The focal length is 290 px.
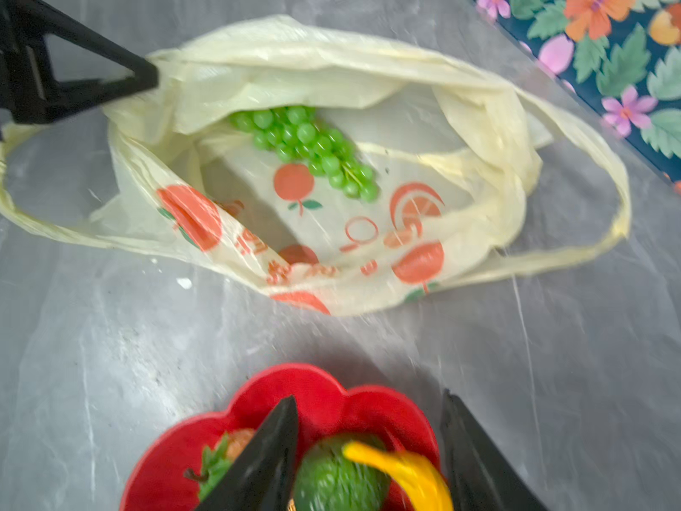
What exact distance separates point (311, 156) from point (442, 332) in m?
0.217

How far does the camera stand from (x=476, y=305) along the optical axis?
0.286 m

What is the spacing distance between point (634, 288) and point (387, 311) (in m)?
0.286

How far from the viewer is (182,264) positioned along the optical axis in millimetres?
290

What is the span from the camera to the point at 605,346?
27.8cm

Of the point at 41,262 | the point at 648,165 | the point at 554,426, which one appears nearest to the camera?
the point at 554,426

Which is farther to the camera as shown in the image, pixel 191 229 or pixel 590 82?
pixel 590 82

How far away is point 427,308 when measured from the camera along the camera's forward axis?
28.5 cm

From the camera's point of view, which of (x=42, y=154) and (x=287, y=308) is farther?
(x=42, y=154)

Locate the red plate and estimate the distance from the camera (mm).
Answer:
(316, 384), 228 mm

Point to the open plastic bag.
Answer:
[471, 132]

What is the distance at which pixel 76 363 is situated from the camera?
266mm

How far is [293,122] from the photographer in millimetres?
288

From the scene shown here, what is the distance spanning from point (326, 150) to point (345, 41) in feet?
0.352

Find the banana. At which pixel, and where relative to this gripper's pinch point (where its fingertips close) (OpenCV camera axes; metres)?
[401, 473], offset (0.034, 0.090, 0.100)

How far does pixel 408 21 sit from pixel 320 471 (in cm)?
49.8

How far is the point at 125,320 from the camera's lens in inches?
10.85

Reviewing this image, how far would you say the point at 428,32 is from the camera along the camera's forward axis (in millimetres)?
385

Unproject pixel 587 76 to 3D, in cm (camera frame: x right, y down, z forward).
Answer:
(32.6, -22.3, 34.4)

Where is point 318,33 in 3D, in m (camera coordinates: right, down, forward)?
(-0.015, -0.147, 0.201)
